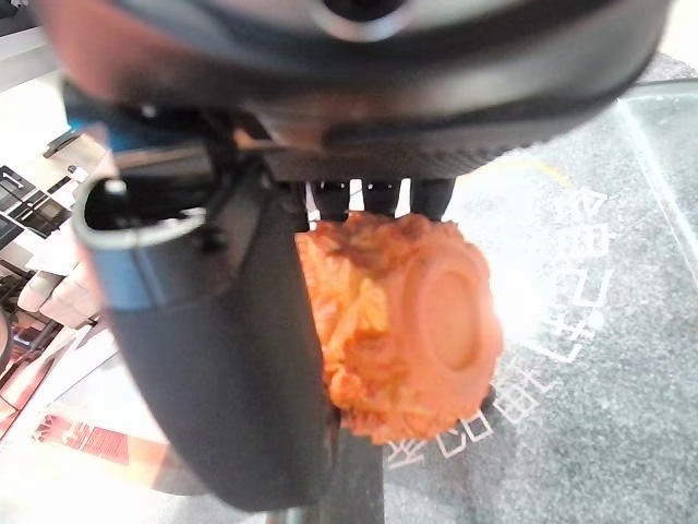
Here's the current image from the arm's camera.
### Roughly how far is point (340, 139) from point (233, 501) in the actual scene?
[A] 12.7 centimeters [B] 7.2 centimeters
B

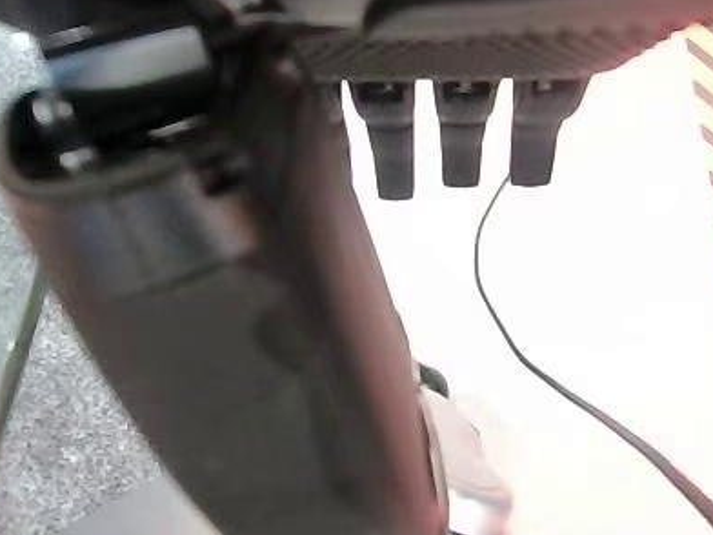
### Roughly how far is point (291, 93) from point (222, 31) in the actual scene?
1.0 centimeters

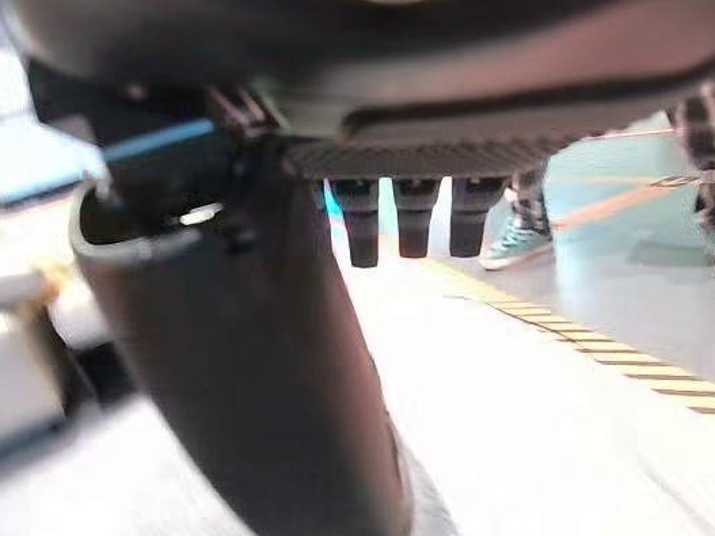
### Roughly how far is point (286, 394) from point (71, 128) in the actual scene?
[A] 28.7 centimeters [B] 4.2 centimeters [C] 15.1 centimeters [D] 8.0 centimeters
B

